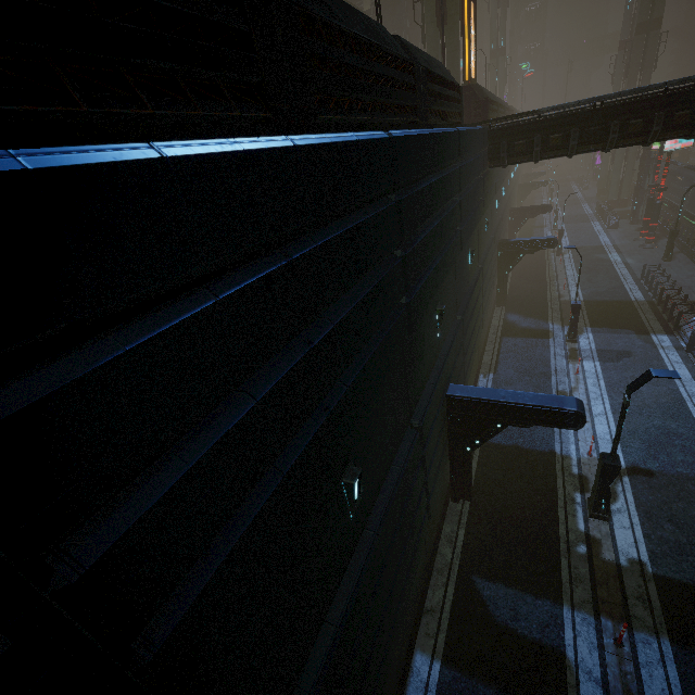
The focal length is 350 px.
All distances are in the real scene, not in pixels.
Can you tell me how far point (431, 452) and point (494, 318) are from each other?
18.3 m

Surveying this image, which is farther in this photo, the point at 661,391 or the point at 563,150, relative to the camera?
the point at 661,391

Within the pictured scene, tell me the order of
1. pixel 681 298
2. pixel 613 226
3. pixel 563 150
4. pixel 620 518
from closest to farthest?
pixel 620 518 < pixel 563 150 < pixel 681 298 < pixel 613 226

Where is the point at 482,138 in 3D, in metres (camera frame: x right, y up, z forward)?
(5.61, 8.67, 14.41)

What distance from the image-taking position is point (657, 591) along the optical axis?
947 cm

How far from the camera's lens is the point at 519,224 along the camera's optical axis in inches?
1335

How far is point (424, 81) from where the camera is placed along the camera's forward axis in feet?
27.9

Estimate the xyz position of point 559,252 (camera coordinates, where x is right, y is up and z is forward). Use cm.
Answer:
(2056, 920, 3366)

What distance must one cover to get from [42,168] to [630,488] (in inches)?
649

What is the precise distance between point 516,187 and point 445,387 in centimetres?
4475

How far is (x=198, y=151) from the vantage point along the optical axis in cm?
235

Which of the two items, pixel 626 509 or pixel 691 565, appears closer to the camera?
pixel 691 565

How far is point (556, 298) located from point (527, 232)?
21327 millimetres

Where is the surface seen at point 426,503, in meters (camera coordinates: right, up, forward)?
(2.09, -4.14, 9.23)

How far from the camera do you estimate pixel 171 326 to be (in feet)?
7.36

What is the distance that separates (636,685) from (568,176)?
9542 centimetres

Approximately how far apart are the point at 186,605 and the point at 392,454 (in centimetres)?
508

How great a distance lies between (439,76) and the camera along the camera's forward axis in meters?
9.93

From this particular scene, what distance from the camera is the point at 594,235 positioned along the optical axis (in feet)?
124

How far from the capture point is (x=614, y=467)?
405 inches

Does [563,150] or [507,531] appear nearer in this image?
[507,531]

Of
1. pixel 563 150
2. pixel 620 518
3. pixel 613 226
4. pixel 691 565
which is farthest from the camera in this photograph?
pixel 613 226

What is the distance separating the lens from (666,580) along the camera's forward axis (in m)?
9.65
